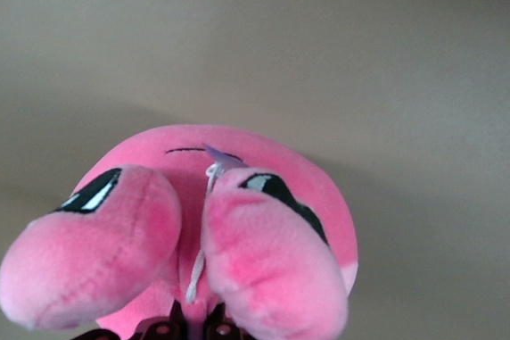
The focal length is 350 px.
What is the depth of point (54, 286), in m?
0.089
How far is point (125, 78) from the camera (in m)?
0.344
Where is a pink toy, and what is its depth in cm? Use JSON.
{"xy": [150, 232], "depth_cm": 10.5}
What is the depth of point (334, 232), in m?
0.163
